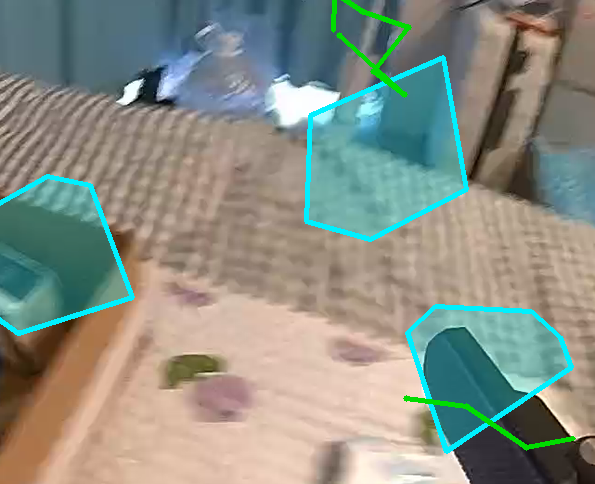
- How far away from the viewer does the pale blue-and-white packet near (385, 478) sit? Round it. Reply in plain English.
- Maybe 14 inches.
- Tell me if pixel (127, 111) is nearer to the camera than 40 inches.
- yes
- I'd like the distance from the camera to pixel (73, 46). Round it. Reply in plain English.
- Roughly 63 inches from the viewpoint.
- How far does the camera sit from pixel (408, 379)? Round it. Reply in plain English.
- 17 inches from the camera.
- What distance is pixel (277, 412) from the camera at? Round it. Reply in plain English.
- The depth is 16 inches.
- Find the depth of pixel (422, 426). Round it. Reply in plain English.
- I'd estimate 16 inches.
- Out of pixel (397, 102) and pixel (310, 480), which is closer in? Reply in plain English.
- Pixel (310, 480), by the look of it.
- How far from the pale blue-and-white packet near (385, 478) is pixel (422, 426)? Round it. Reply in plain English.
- About 2 inches.
